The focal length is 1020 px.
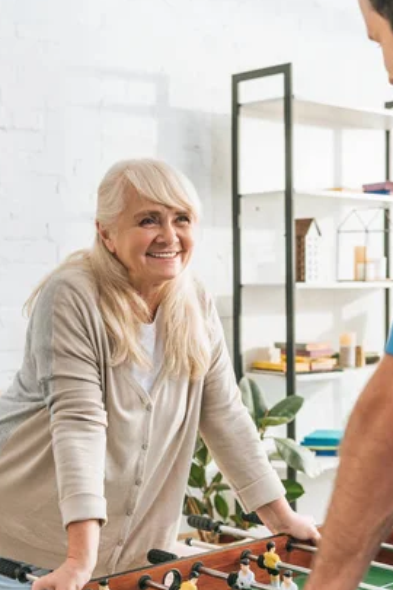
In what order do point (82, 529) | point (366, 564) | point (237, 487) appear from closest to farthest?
point (366, 564)
point (82, 529)
point (237, 487)

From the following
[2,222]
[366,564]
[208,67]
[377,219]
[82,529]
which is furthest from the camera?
[377,219]

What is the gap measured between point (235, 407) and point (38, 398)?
46cm

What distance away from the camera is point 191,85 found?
468 centimetres

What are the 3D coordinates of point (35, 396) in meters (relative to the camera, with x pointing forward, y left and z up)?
(2.16, 0.34, -0.22)

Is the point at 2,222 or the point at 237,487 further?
the point at 2,222

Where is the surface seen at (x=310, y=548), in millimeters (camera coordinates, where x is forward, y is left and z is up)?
(2085, -236, -523)

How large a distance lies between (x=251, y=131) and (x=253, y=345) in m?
1.02

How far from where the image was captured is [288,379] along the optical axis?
4.63 metres

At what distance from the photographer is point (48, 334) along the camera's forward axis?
6.82ft

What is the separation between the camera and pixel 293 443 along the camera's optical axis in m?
4.17

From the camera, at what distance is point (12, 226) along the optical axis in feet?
13.0

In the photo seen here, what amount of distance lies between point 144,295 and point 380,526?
126 cm

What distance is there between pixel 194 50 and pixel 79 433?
3.07 metres

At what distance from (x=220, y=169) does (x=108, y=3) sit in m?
0.93

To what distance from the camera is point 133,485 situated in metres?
2.14

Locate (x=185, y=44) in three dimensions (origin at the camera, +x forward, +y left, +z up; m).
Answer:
(4.65, 0.05, 1.12)

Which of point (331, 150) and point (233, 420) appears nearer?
point (233, 420)

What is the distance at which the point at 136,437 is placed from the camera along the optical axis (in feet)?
7.04

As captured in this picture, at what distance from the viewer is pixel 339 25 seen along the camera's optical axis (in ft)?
17.7

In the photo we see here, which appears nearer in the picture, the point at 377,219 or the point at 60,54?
the point at 60,54

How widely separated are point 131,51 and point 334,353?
1.77 m

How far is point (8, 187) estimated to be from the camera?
3.94 m
